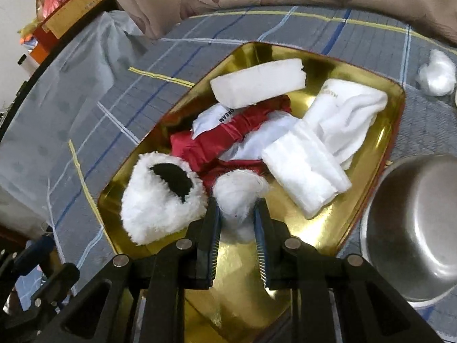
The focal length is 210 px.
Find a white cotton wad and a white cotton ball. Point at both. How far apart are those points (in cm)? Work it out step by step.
White cotton wad: pixel (240, 89), depth ~ 15.6 cm
White cotton ball: pixel (236, 191), depth ~ 11.3 cm
Difference in the image plane ~ 7.0 cm
Depth difference = 15.6 - 11.3 = 4.3 cm
Distance = sqrt(difference in the image plane**2 + depth difference**2) = sqrt(7.0**2 + 4.3**2) = 8.2 cm
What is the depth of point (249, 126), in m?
0.178
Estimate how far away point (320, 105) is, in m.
0.159
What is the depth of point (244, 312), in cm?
12.3
